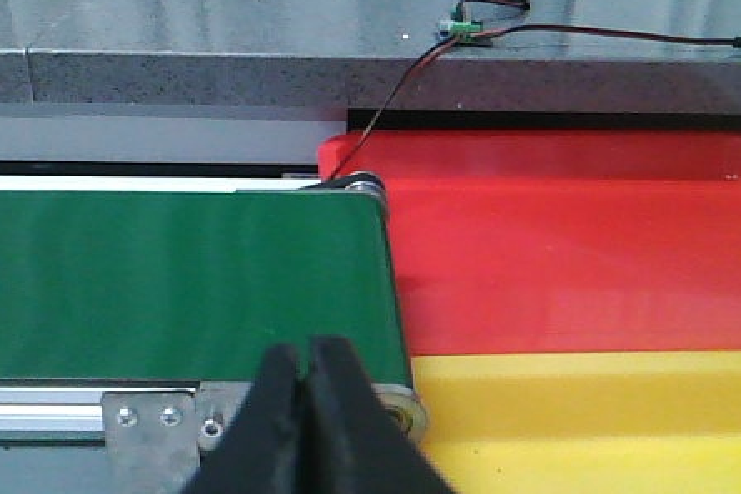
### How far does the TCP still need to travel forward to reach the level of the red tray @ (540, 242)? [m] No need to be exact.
about 0.37 m

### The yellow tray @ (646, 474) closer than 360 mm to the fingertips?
yes

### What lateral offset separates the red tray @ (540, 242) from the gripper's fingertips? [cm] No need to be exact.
right 15 cm

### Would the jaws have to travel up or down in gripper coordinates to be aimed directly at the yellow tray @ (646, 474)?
down

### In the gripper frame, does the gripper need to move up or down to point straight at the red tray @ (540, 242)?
down

